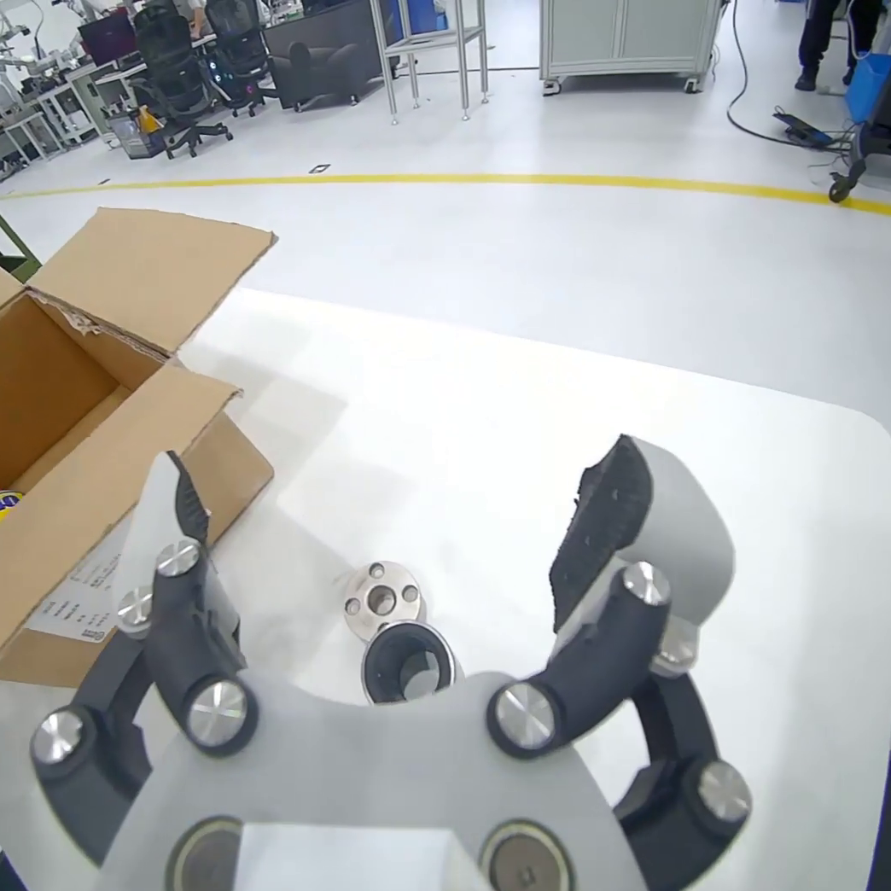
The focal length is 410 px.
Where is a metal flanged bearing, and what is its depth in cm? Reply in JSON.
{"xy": [383, 592], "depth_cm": 30.3}
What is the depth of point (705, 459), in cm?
30.8
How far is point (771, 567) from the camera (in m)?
0.26
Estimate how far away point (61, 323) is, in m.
0.44
